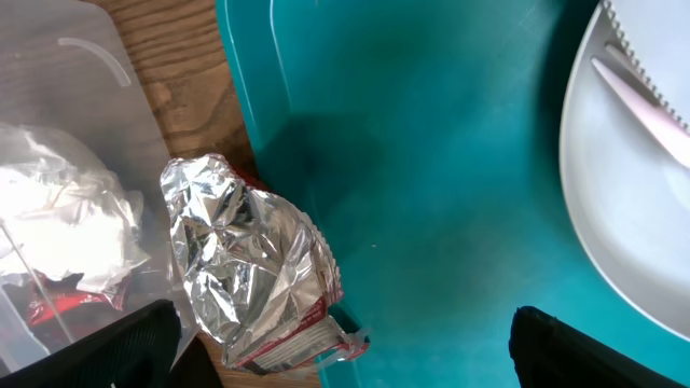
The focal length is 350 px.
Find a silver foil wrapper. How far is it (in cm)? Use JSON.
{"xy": [254, 262], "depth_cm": 13.0}
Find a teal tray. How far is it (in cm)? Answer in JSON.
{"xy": [401, 92], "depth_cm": 13.9}
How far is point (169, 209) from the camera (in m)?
0.148
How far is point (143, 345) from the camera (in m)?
0.079
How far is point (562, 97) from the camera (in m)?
0.125
